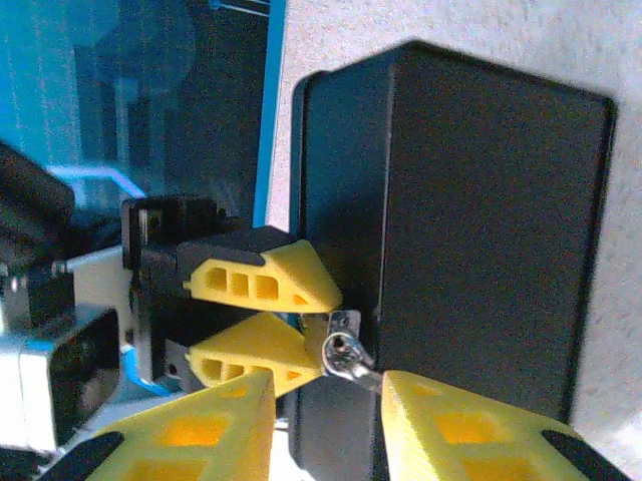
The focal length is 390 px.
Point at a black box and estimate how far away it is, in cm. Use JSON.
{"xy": [448, 169], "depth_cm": 17.2}
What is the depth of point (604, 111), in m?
0.224
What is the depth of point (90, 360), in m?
0.149
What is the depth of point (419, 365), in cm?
18.0
